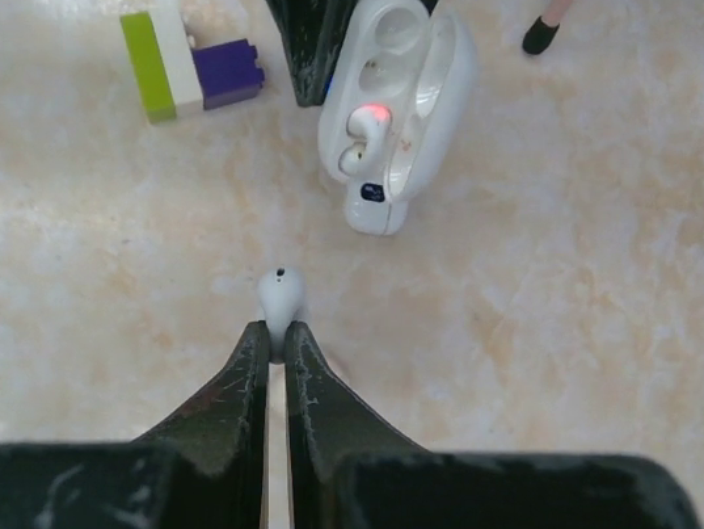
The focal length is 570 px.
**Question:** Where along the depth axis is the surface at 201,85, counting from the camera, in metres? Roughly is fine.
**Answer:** 0.36 m

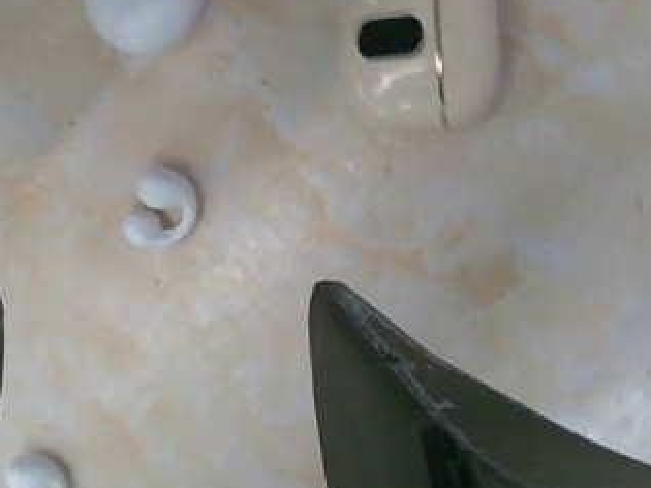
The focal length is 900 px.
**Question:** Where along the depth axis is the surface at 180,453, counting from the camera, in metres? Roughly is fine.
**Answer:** 0.31 m

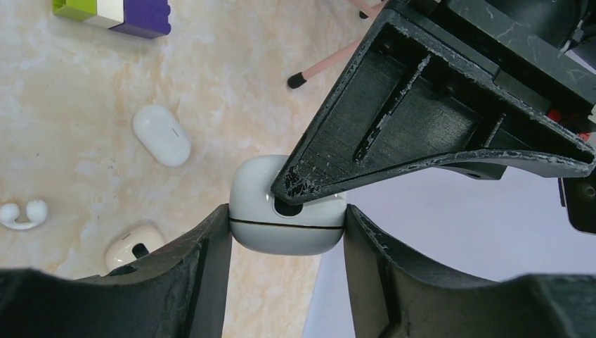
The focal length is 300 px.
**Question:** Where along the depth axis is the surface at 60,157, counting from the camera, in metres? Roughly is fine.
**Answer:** 0.25 m

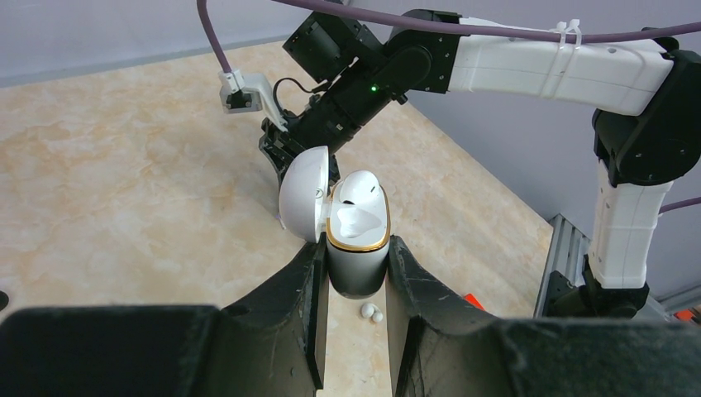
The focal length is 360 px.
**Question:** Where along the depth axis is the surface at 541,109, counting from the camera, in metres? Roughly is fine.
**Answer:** 0.77 m

